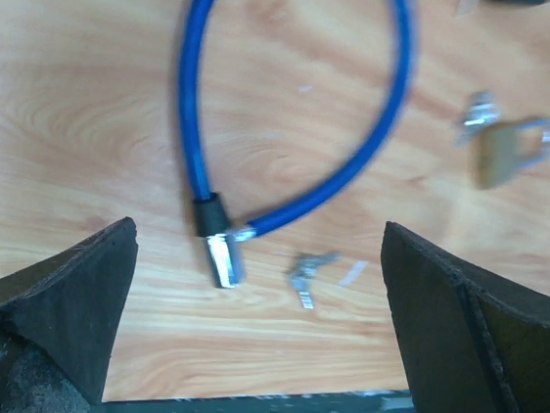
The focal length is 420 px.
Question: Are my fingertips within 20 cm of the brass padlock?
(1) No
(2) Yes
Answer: (1)

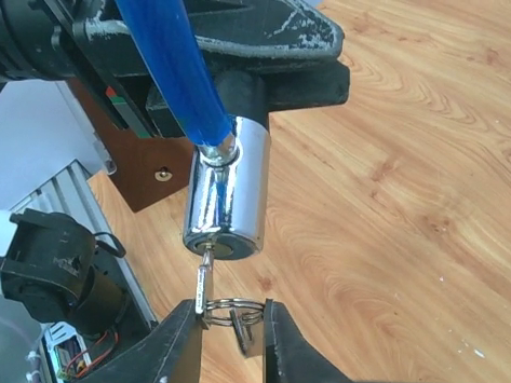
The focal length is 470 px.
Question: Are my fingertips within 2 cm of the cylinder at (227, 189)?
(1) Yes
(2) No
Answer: (2)

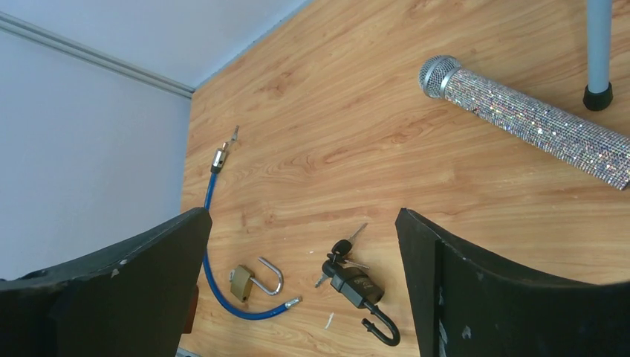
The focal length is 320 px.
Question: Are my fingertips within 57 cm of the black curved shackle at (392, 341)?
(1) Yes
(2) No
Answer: (1)

